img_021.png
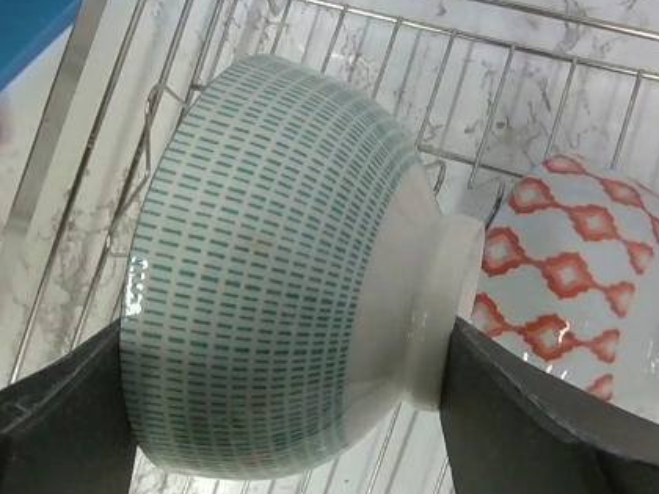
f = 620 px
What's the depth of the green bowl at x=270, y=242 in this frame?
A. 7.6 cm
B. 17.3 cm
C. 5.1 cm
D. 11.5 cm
D
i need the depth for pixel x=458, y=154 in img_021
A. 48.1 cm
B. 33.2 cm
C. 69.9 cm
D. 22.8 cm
B
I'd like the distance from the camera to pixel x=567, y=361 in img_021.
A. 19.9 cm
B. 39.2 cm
A
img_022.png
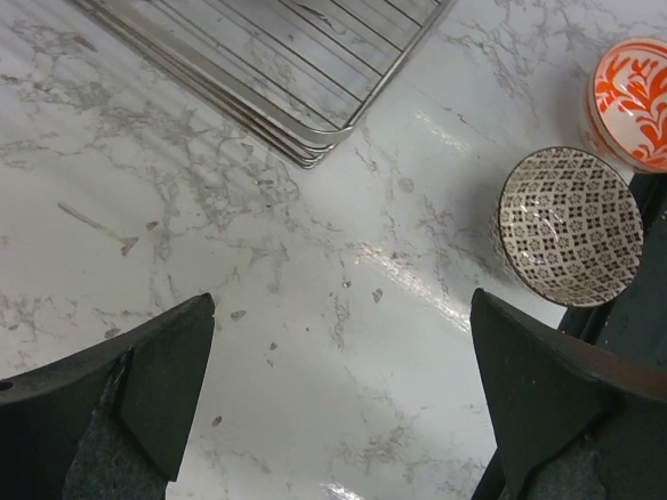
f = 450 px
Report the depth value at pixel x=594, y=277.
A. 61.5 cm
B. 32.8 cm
B
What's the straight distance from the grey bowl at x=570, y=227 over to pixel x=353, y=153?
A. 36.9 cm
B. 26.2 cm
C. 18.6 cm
C
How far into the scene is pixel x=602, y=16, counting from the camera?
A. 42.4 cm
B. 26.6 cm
A
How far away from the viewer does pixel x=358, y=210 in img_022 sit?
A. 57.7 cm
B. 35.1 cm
B
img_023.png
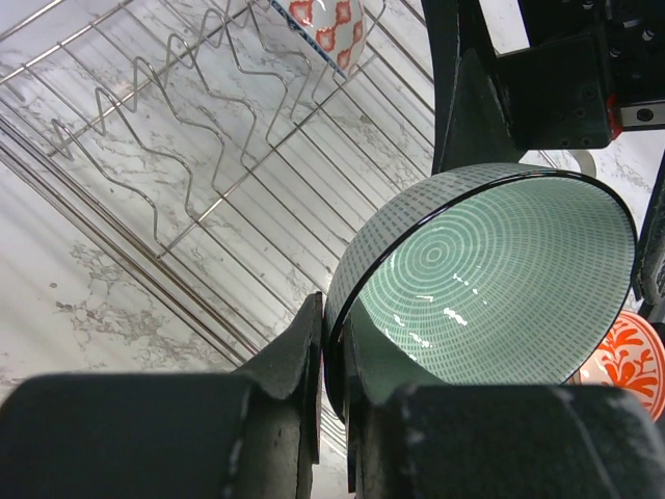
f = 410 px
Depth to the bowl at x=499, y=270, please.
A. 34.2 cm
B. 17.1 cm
B
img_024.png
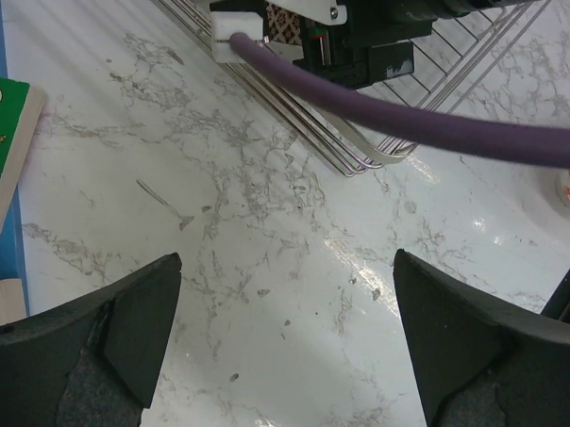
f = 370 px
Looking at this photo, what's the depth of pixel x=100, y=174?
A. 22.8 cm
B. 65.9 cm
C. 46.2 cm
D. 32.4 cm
D
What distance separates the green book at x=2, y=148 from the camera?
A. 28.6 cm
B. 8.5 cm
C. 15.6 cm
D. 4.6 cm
A
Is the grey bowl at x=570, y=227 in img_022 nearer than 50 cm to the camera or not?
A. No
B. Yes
B
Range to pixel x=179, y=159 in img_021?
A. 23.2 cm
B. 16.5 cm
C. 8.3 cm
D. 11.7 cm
D
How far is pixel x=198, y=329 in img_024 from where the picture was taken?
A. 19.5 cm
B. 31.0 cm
B
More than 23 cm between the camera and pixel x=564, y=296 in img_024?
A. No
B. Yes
B
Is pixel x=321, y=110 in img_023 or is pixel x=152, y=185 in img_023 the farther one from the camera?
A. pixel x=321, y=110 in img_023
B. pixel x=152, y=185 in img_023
A
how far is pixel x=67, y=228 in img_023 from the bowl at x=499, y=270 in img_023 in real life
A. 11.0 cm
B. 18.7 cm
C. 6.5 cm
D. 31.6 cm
D
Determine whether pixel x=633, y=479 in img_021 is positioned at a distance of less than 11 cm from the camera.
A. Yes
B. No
A
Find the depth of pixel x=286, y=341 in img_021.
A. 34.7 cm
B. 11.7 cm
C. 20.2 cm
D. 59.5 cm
B
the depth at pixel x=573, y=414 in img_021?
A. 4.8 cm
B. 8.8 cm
B
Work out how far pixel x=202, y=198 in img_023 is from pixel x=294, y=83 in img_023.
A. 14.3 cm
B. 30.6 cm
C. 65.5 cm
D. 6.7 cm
A
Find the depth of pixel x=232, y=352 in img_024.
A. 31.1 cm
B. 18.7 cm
A
